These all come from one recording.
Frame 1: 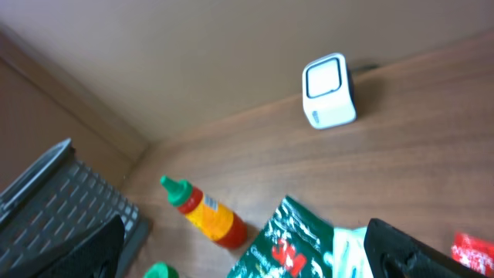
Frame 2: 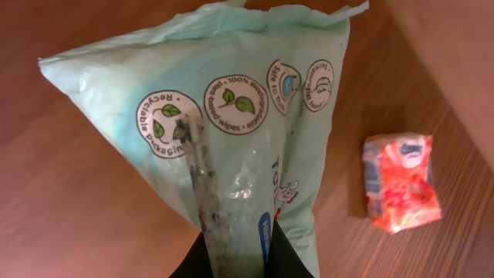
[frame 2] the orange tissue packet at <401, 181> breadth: 5 centimetres
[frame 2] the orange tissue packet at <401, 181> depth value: 19 centimetres
